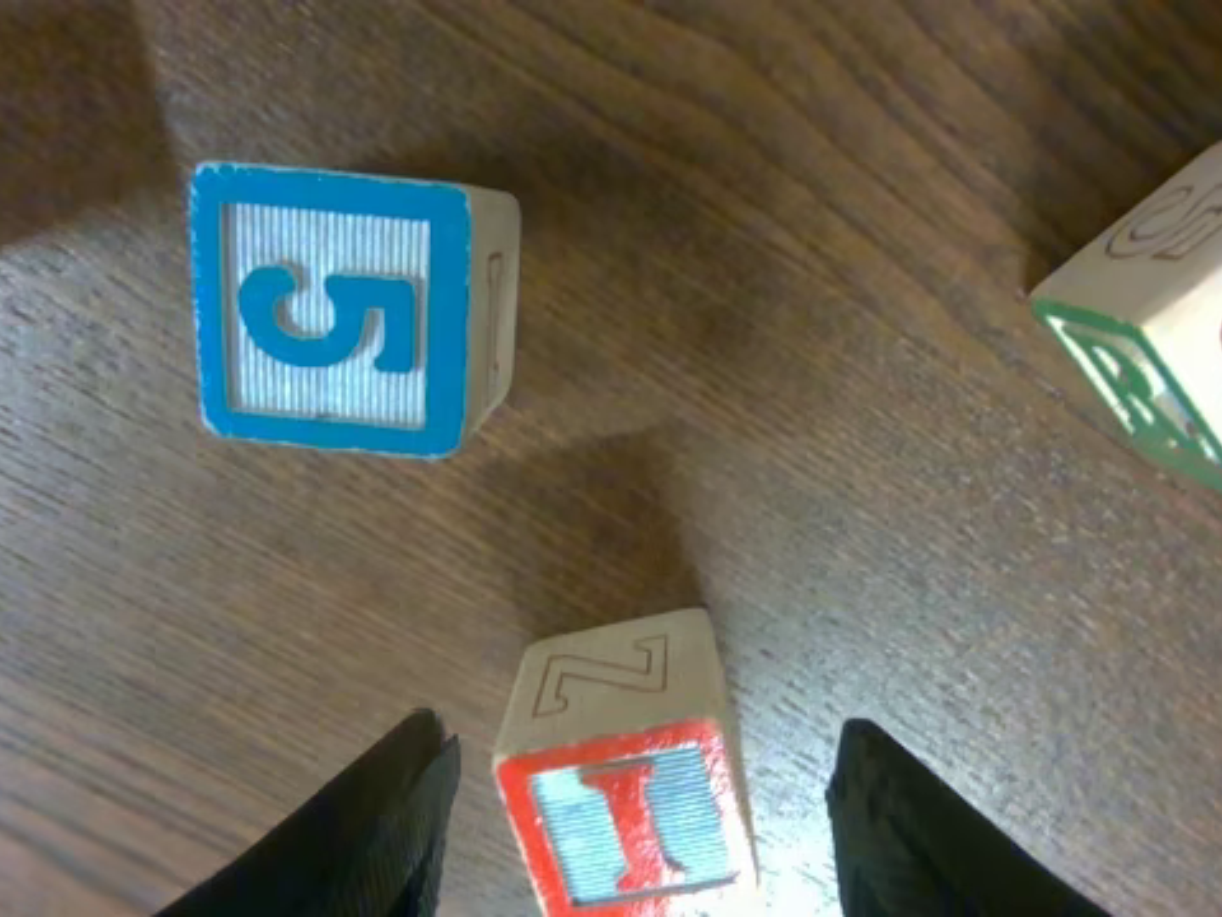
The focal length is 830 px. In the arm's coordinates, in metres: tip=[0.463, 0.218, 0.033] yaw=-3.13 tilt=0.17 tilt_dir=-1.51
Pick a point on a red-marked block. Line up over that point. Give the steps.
Red-marked block: pixel (625, 816)
Spot straight below the gripper: (636, 707)
Gap right in the picture ≈ -0.001 m
Gap up in the picture ≈ -0.014 m
Picture right, in the arm's axes = (cos(yaw), sin(yaw)) = (cos(-3.13), sin(-3.13)) = (-1.000, -0.012)
Picture up, in the arm's axes = (-sin(yaw), cos(yaw)) = (0.012, -1.000)
Move = gap right · picture right + gap up · picture up = -0.001 · (-1.000, -0.012) + (-0.014) · (0.012, -1.000) = (0.001, 0.014) m
Goal = tip + move = (0.463, 0.218) + (0.001, 0.014) = (0.464, 0.232) m
Distance to move = √(0.001² + 0.014²) = 0.014 m
Lined up before the move (within 0.02 m)? 0.014 < 0.02, so yes
